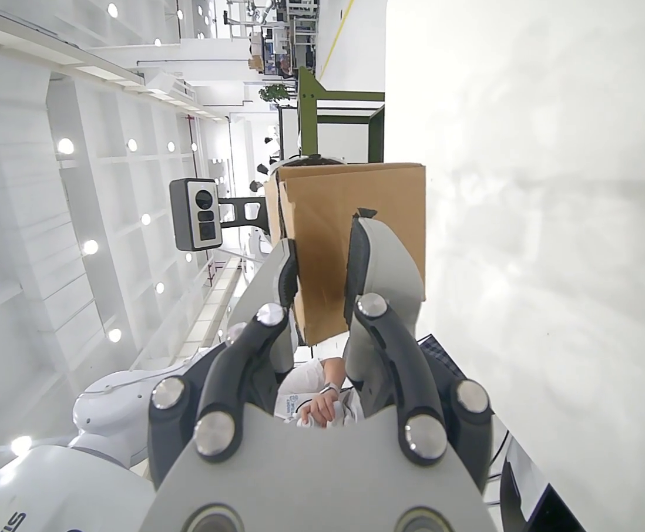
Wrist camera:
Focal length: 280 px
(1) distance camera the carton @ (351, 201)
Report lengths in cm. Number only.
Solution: 13.7
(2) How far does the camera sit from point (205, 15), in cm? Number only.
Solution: 529.3
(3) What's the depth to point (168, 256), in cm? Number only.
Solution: 605.6
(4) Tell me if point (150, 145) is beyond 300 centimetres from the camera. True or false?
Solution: true
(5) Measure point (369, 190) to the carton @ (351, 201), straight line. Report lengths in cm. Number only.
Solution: 1.2
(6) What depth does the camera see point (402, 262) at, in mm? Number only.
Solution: 97
